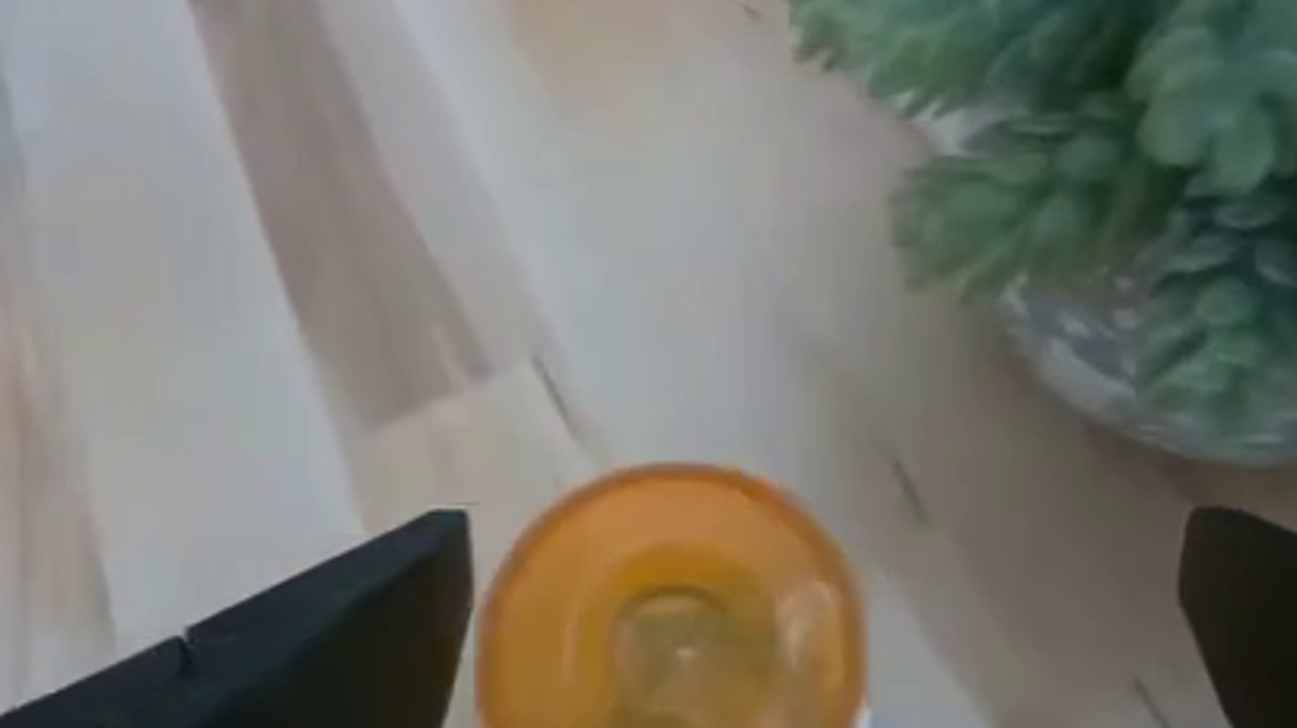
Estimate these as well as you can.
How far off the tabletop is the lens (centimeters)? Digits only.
16.6
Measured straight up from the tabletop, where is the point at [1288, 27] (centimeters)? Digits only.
10.2
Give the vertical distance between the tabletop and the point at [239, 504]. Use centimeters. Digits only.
0.0
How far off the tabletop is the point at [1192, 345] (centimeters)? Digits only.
7.4
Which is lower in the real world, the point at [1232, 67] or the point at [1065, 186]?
point at [1065, 186]
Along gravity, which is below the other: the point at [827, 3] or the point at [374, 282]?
point at [374, 282]
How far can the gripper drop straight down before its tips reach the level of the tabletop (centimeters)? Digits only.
6.1
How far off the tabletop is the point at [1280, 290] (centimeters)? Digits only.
8.1
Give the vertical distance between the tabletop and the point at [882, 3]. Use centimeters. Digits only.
8.5
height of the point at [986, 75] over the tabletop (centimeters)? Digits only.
8.4
